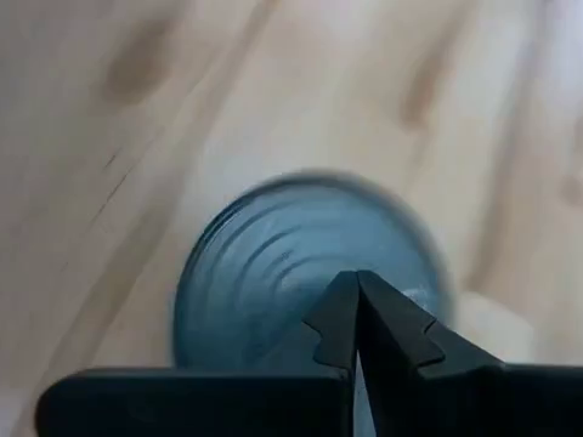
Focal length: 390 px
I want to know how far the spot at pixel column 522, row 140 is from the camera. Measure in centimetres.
19.3
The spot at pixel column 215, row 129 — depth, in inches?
5.7
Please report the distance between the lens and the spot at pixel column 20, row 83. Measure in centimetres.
12.8
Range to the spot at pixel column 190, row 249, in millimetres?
134
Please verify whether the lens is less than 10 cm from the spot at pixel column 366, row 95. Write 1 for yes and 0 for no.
0
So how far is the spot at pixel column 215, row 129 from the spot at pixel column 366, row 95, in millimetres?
67
